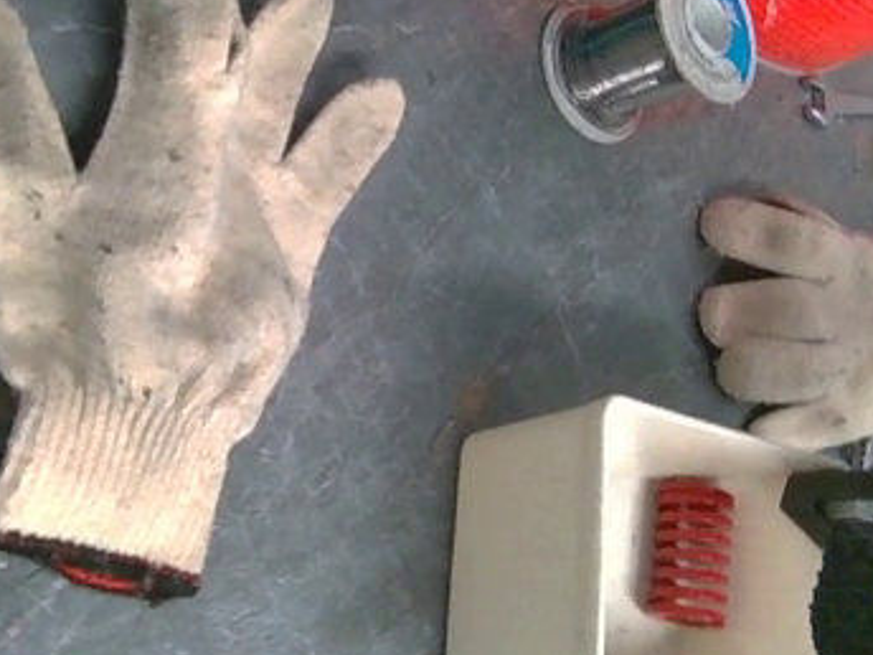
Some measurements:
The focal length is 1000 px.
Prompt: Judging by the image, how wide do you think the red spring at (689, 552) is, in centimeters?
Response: Around 3.1 centimeters.

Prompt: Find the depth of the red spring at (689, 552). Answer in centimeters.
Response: Around 39.5 centimeters.

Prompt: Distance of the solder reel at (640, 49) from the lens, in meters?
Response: Around 0.407 meters.

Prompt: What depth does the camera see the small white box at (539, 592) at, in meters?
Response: Around 0.311 meters.

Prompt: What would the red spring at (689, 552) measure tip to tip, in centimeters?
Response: Around 5.8 centimeters.

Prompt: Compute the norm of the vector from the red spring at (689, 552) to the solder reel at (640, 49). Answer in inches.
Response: Around 7.9 inches.

